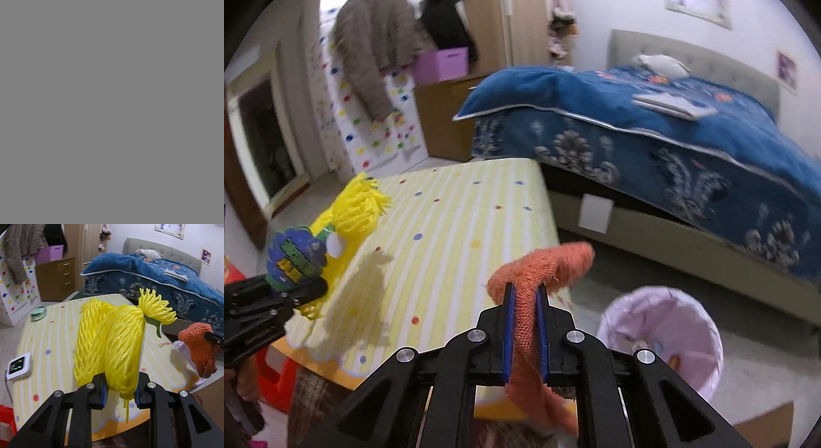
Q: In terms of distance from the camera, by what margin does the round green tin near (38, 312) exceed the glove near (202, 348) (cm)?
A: 15.5
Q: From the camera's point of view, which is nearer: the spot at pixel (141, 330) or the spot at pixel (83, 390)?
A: spot at pixel (83, 390)
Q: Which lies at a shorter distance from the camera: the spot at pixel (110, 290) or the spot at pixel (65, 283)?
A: spot at pixel (110, 290)
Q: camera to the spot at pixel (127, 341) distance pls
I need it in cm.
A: 9.4
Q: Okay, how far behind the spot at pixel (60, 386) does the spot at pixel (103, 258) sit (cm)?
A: 27.8
